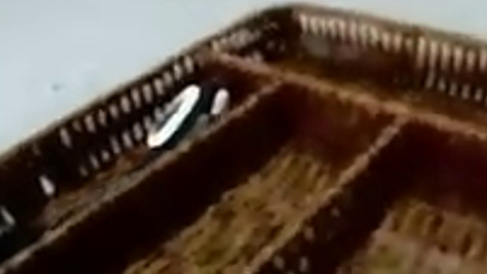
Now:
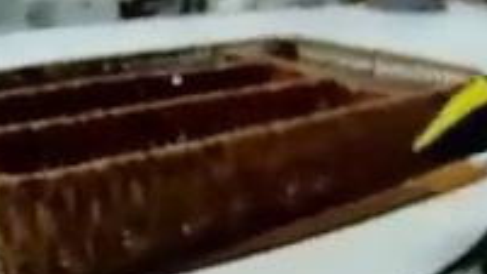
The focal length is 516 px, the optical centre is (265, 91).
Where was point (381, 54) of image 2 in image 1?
[425, 35]
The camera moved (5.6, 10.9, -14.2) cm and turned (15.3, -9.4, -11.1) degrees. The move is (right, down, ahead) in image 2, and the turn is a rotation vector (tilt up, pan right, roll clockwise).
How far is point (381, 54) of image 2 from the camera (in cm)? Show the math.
Same point in image 1: (425, 35)
Lens distortion: too large to triangulate
Depth by eye ≈ 45.4 cm
